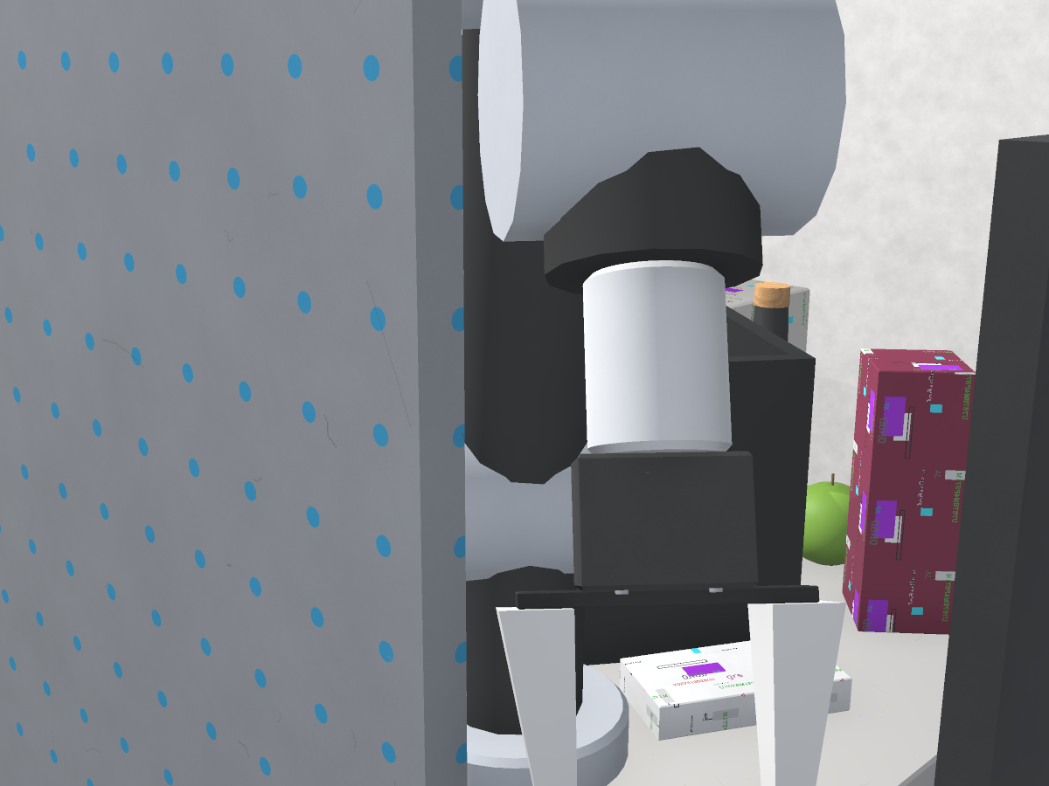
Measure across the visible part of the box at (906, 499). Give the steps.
Actual size ≈ 21.4 cm
Endpoints: (897, 633), (918, 350)
Size in the image = √((918 - 897)² + (633 - 350)²) = 284 px
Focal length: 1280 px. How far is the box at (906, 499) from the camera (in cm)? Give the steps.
Depth = focal length · actual size / size in the image = 1280 · 21.4 / 284 = 96.5 cm
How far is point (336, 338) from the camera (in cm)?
43.2
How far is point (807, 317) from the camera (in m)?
2.683
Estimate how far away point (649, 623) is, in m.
0.913
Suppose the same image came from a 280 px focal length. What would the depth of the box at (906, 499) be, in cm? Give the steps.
Depth = focal length · actual size / size in the image = 280 · 21.4 / 284 = 21.1 cm
